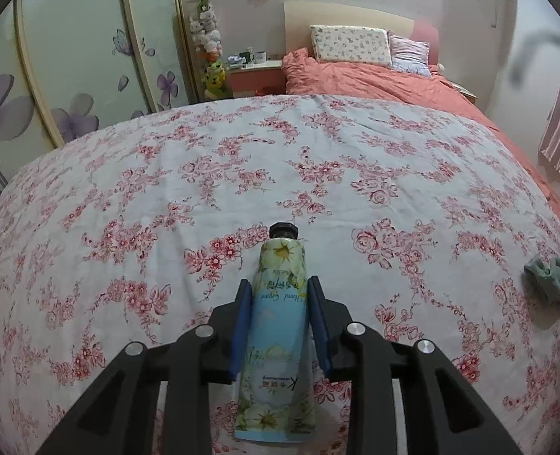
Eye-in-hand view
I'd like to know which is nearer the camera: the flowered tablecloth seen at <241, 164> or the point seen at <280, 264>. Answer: point seen at <280, 264>
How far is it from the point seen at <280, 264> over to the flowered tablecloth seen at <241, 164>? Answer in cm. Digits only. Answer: 12.1
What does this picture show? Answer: A black two-fingered gripper is positioned around a bottle with a dark cap on a flower-patterned cloth, with a bed in the background.
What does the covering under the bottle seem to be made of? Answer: It looks like printed fabric.
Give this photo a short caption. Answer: Gripper over a bottle on floral cloth
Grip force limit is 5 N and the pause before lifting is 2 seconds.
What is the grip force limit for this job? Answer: 5 N
